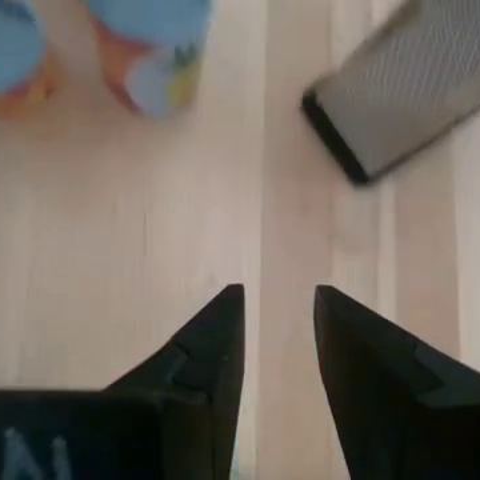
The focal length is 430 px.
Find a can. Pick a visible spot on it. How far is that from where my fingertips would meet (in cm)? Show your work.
Where the fingertips would meet: pixel (279, 314), depth: about 10.9 cm
Can: pixel (151, 31), depth: about 20.2 cm
Forward = object depth - fingertip depth = 20.2 - 10.9 = 9.3 cm
Right of the fingertips: about -5.1 cm
Down from the fingertips: about -11.7 cm
Distance = sqrt(forward^2 + right^2 + down^2) = sqrt(9.3^2 + (-5.1)^2 + (-11.7)^2) = 15.8 cm
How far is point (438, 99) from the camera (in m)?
0.205
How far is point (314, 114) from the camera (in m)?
0.295
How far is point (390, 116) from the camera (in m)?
0.238
